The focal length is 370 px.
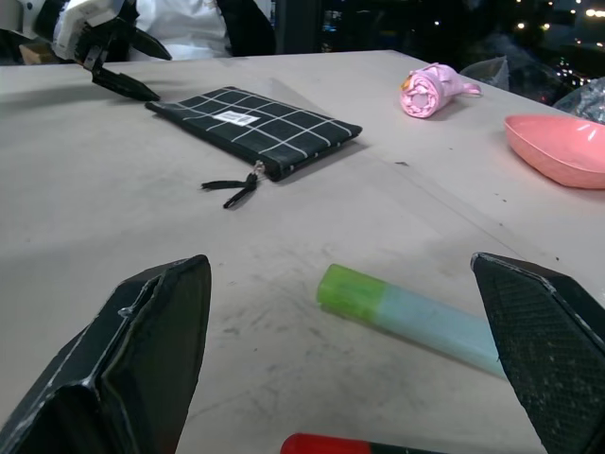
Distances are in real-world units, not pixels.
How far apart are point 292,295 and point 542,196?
0.865 feet

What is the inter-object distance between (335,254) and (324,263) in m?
0.012

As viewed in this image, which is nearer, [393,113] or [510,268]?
[510,268]

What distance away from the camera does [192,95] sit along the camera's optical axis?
489 millimetres

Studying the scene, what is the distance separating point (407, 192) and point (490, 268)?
24.2 cm

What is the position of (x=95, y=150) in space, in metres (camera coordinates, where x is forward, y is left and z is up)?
(0.348, 0.190, 0.074)

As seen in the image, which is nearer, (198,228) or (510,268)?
(510,268)

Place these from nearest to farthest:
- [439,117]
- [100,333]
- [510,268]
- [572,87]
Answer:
[100,333] < [510,268] < [439,117] < [572,87]

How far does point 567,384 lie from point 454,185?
29.7 centimetres

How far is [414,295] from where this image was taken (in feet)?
0.675

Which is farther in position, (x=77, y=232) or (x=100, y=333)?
(x=77, y=232)

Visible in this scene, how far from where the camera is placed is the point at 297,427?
157 millimetres

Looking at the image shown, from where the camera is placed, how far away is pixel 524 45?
918 mm

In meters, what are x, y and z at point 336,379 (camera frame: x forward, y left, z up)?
(0.177, -0.018, -0.071)

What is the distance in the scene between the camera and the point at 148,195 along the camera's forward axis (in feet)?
0.964

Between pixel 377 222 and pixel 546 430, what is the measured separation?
0.714 ft

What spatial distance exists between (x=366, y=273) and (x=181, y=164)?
201 millimetres

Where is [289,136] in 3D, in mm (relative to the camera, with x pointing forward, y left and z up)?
(353, 7, 88)

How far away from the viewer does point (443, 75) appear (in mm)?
485

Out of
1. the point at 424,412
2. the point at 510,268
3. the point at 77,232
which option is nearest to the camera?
the point at 510,268

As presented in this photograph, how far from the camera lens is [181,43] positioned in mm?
858

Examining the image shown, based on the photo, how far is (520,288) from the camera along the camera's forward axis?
3.12 inches

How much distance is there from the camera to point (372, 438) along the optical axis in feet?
0.511
